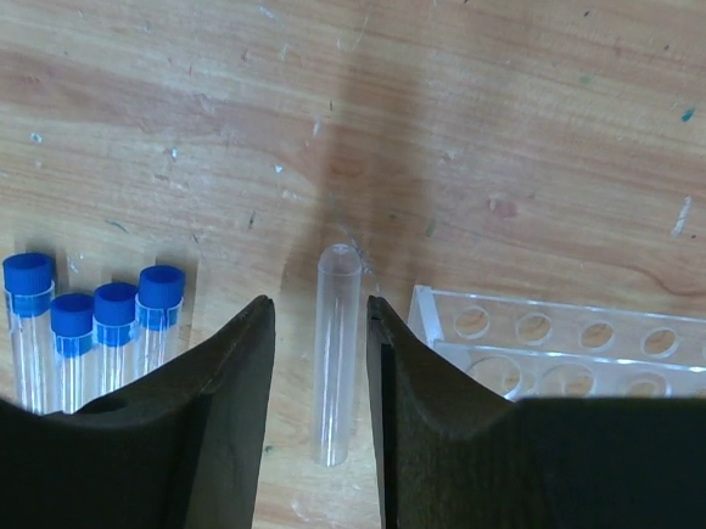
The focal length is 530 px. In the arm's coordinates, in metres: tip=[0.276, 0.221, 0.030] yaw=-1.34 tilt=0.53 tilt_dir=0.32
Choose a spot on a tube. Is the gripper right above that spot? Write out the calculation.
Tube: pixel (340, 268)
Where the gripper would land: (323, 292)
Gap right in the picture ~ 0.005 m
Gap up in the picture ~ 0.008 m
Picture right, in the arm's axes = (cos(yaw), sin(yaw)) = (cos(-1.34), sin(-1.34)) = (0.229, -0.973)
Picture up, in the arm's axes = (-sin(yaw), cos(yaw)) = (0.973, 0.229)
Move = gap right * picture right + gap up * picture up = 0.005 * (0.229, -0.973) + 0.008 * (0.973, 0.229) = (0.009, -0.003) m
Target = tip + move = (0.276, 0.221) + (0.009, -0.003) = (0.285, 0.218) m
Length of the move = sqrt(0.009**2 + (-0.003)**2) = 0.009 m
Lined up (within 0.02 m)? 0.009 < 0.02, so yes
